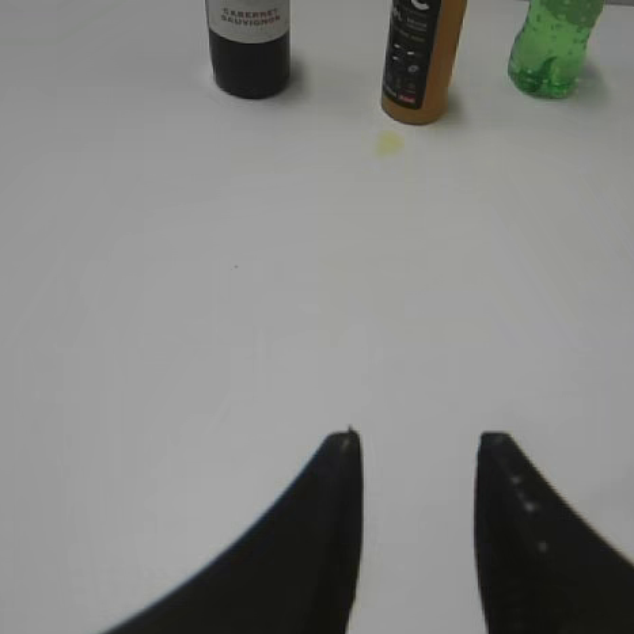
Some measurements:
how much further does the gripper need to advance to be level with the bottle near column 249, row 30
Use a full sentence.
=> In the gripper's forward direction, the gap from the tips to the bottle near column 249, row 30 measures 41.1 centimeters.
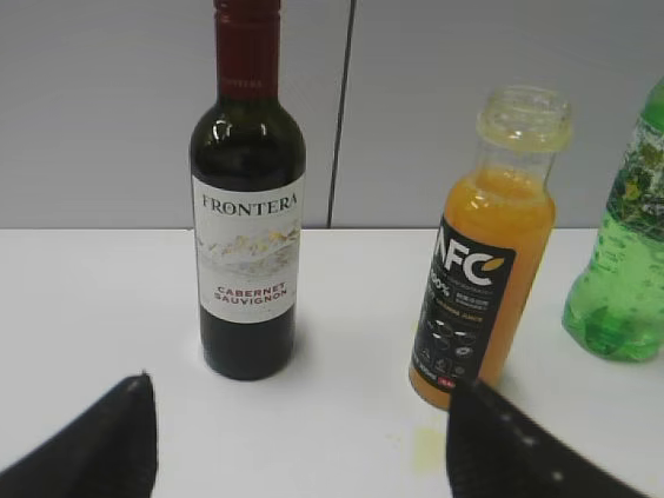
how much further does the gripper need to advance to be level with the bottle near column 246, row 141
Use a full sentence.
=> In the gripper's forward direction, the gap from the tips to the bottle near column 246, row 141 measures 19.2 centimeters.
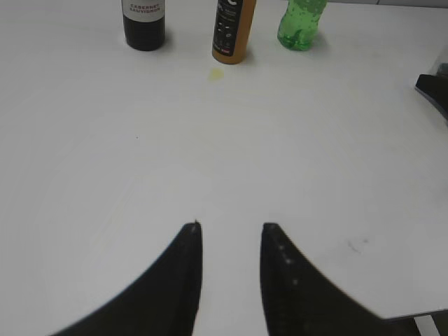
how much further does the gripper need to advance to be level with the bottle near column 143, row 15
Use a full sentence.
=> In the gripper's forward direction, the gap from the tips to the bottle near column 143, row 15 measures 41.1 centimeters.
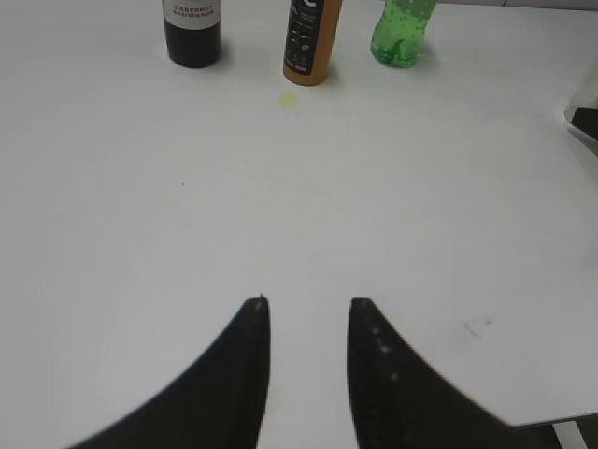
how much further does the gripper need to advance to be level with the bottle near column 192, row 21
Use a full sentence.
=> In the gripper's forward direction, the gap from the tips to the bottle near column 192, row 21 measures 41.1 centimeters.
